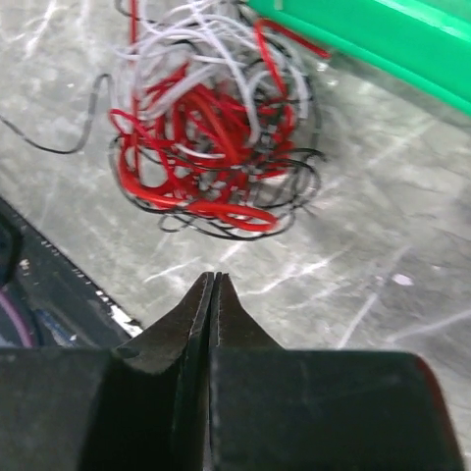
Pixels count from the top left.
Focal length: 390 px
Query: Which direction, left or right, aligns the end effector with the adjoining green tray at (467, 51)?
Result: right
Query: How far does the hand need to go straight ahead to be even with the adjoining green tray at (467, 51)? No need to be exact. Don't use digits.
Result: thirty-six millimetres
